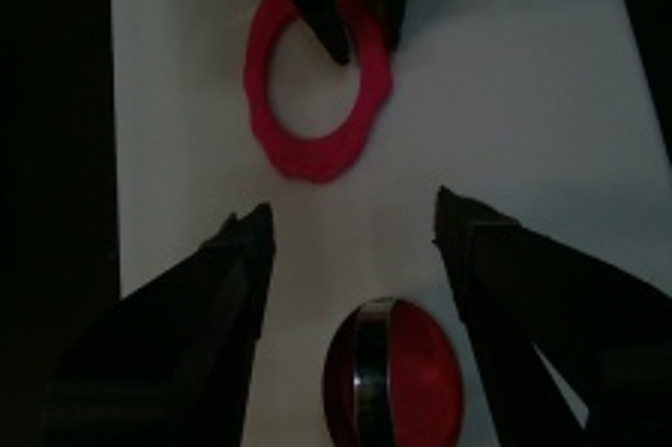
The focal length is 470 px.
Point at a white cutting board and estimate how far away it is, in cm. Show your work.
Position in the image: (520, 88)
Endpoints: (120, 208), (662, 143)
Size in pixels = sqrt((662 - 120)^2 + (208 - 143)^2) = 546 px
Real size: about 25.3 cm
Depth = focal length * real size / size in pixels = 470 * 25.3 / 546 = 21.8 cm
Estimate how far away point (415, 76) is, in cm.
21.8
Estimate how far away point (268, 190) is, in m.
0.228
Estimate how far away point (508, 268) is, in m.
0.099
